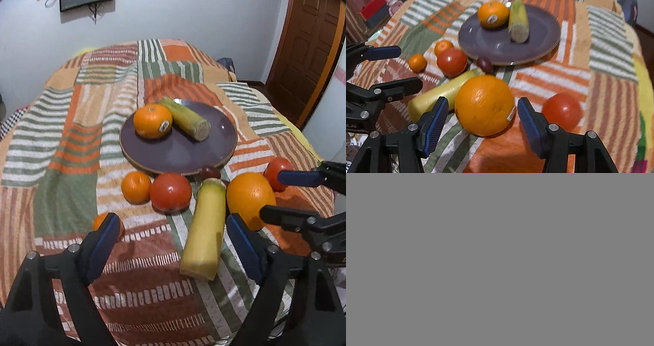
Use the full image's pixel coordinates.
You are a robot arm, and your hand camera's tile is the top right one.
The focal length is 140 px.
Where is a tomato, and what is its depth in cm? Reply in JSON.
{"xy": [452, 61], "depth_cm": 19.6}
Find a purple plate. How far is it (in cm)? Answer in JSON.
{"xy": [540, 43], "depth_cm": 21.8}
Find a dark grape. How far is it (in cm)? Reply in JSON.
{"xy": [484, 63], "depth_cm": 18.6}
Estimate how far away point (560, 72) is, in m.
0.183
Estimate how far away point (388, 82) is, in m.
0.106
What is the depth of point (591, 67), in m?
0.183
